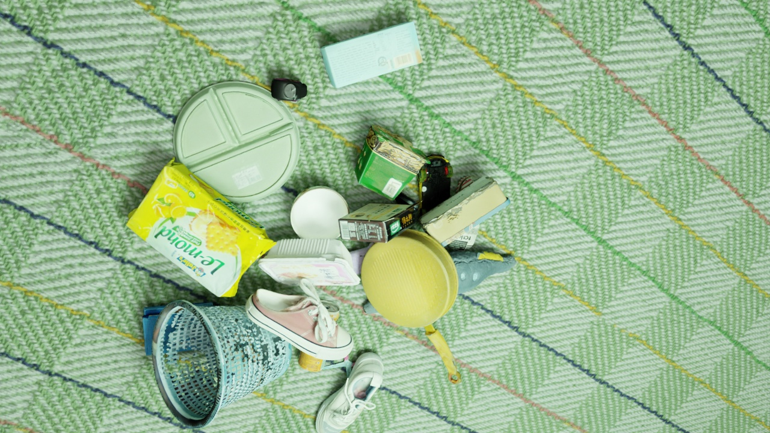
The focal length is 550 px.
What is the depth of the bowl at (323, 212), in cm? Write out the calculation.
Opposite edges: (290, 212), (349, 211)
Real size ≈ 11.5 cm
Apparent size = √((349 − 290)² + (212 − 211)²) = 59 px
Distance = focal length × real size ÷ apparent size = 550 × 11.5 ÷ 59 = 107.2 cm
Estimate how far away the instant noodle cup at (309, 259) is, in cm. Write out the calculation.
Opposite edges: (258, 262), (352, 262)
Real size ≈ 18.2 cm
Apparent size = 352 − 258 = 94 px
Distance = focal length × real size ÷ apparent size = 550 × 18.2 ÷ 94 = 106.5 cm
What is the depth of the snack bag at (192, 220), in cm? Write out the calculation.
Opposite edges: (149, 189), (249, 267)
Real size ≈ 23.0 cm
Apparent size = √((249 − 149)² + (267 − 189)²) = 127 px
Distance = focal length × real size ÷ apparent size = 550 × 23.0 ÷ 127 = 99.6 cm
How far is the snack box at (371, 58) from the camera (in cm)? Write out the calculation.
Opposite edges: (326, 68), (418, 41)
Real size ≈ 17.6 cm
Apparent size = √((418 − 326)² + (68 − 41)²) = 96 px
Distance = focal length × real size ÷ apparent size = 550 × 17.6 ÷ 96 = 100.8 cm
